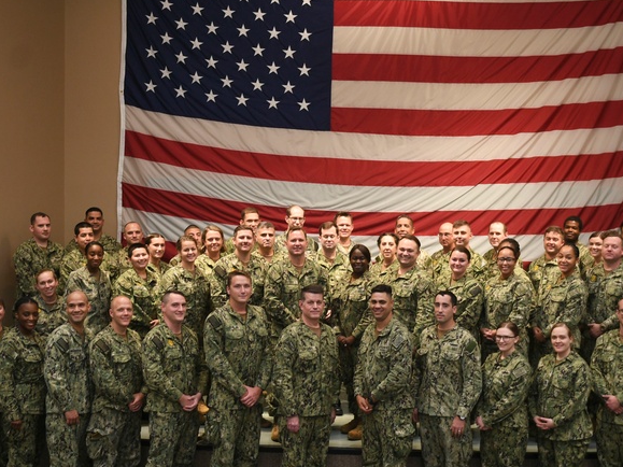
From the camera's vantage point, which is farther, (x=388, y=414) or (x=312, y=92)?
(x=312, y=92)

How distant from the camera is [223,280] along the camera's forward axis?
24.5 feet

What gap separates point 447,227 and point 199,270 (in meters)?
2.33

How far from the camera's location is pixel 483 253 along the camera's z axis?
9151mm

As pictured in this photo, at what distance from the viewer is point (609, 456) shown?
20.4 feet

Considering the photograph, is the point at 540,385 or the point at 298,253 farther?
the point at 298,253

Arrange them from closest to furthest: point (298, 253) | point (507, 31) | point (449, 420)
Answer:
1. point (449, 420)
2. point (298, 253)
3. point (507, 31)

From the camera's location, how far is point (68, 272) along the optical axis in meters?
8.39

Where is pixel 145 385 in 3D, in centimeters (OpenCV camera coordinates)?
(-119, 111, 628)

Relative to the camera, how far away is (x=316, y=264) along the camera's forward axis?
740 centimetres

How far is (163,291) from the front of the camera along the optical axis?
293 inches

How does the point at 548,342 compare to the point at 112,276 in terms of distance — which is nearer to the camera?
the point at 548,342

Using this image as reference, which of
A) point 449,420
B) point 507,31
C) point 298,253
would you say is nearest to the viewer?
point 449,420

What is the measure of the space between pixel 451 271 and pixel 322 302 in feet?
5.33

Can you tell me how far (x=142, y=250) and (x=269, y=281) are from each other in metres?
1.13

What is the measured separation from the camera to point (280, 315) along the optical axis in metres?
7.23

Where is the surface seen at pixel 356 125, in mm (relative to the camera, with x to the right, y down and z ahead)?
(517, -1220, 9710)

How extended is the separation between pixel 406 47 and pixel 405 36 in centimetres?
13

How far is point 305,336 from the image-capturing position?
6.29 m

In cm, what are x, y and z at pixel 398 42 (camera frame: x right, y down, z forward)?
(98, -214, 962)

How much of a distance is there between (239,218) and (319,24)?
2.36 meters

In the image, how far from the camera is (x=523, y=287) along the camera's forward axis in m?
6.79

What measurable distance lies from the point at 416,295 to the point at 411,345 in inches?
40.4
